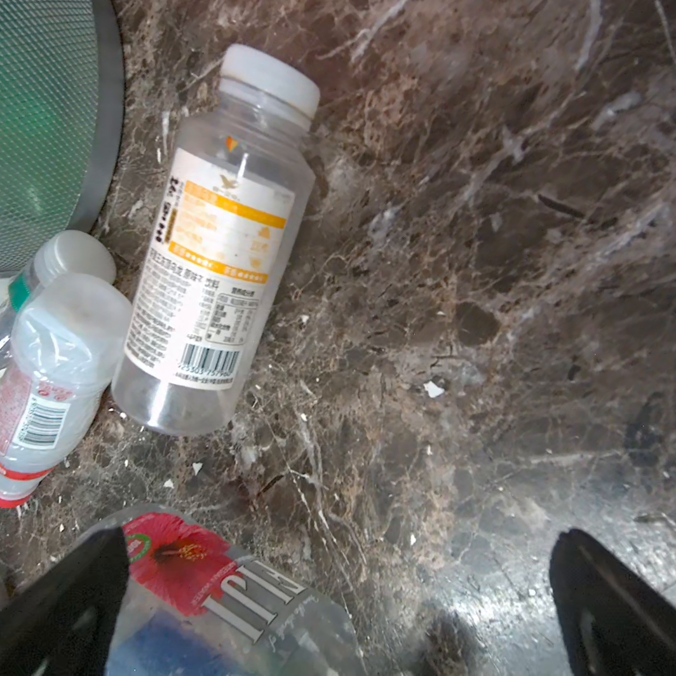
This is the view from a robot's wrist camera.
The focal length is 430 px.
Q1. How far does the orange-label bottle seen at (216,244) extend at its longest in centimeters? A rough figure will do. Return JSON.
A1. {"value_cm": 15}

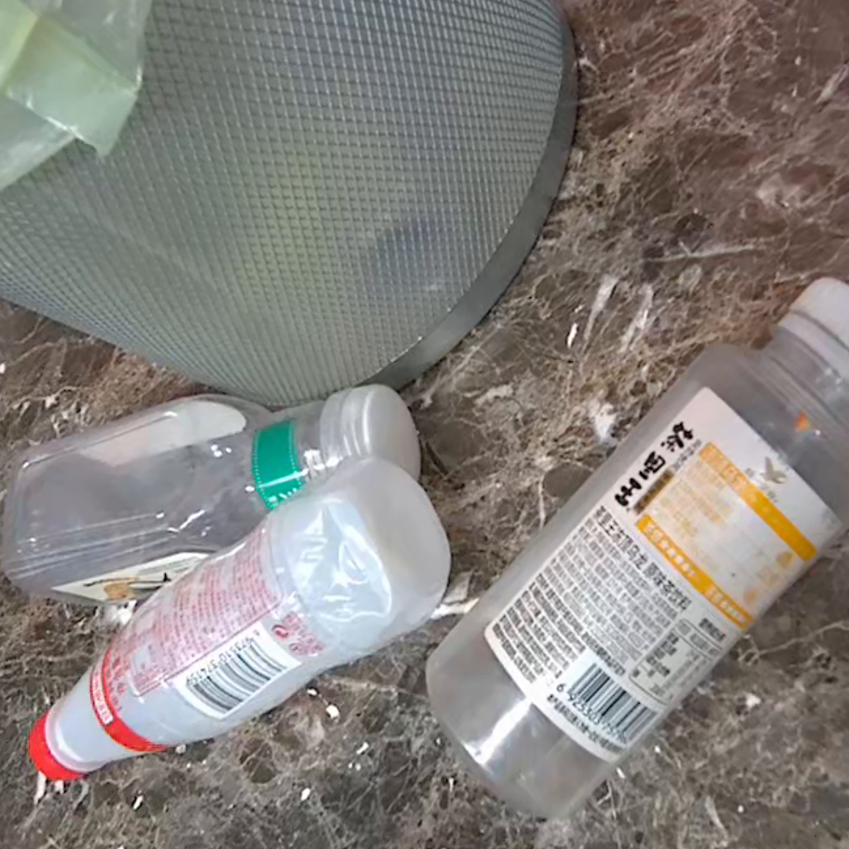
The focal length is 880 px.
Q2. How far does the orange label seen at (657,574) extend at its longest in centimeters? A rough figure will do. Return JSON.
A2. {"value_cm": 8}

